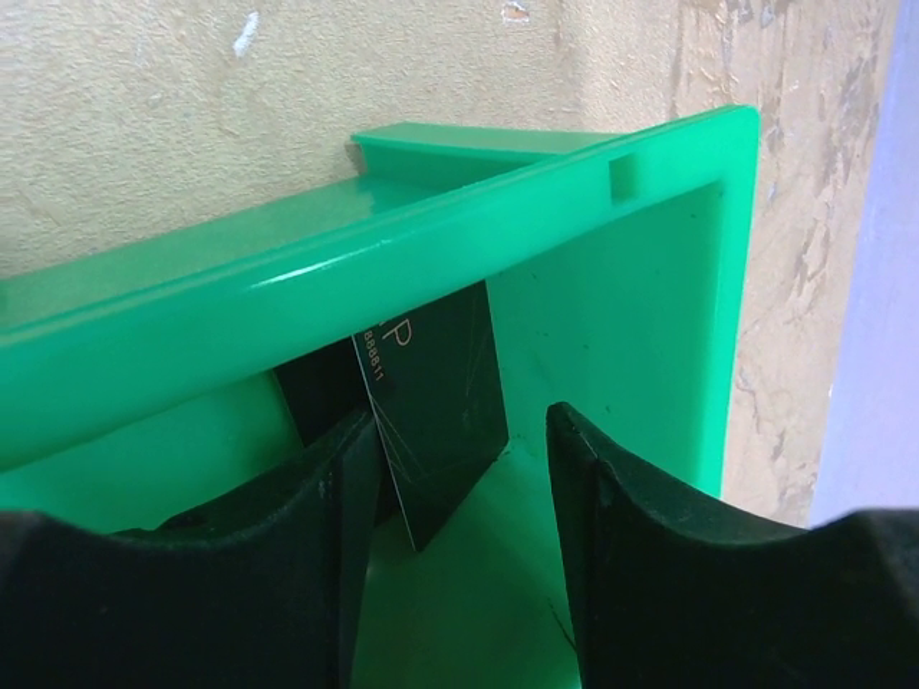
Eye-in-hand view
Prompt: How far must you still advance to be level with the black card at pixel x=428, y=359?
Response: 13 mm.

